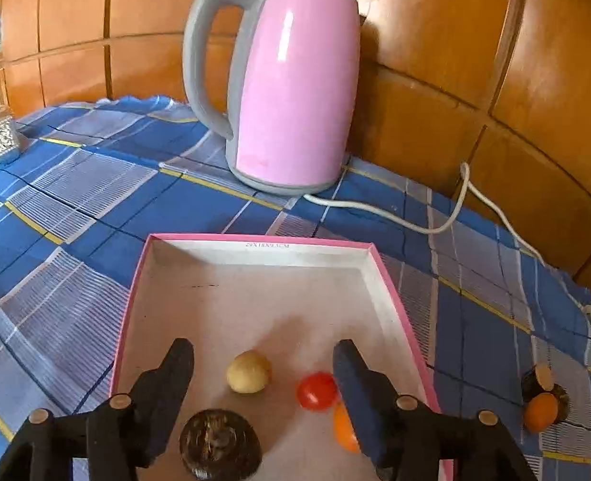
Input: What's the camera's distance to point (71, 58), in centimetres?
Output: Depth: 50.6 centimetres.
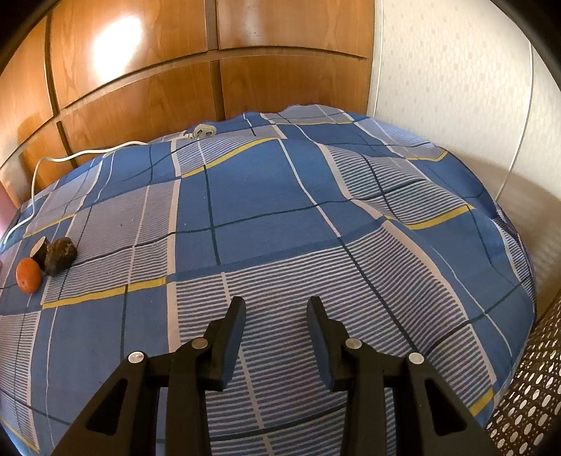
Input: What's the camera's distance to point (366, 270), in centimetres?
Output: Depth: 14.6 centimetres.
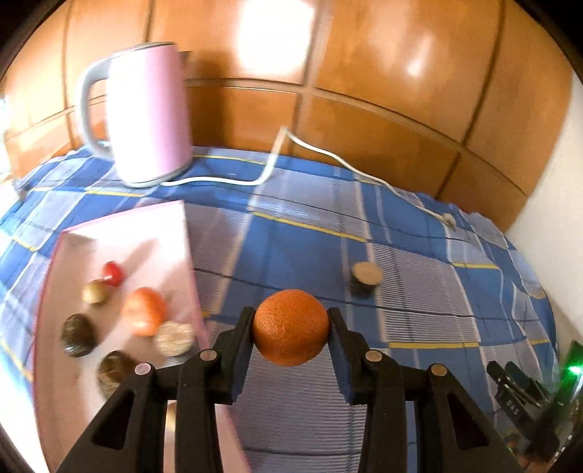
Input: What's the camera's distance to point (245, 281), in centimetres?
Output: Depth: 22.9 centimetres.
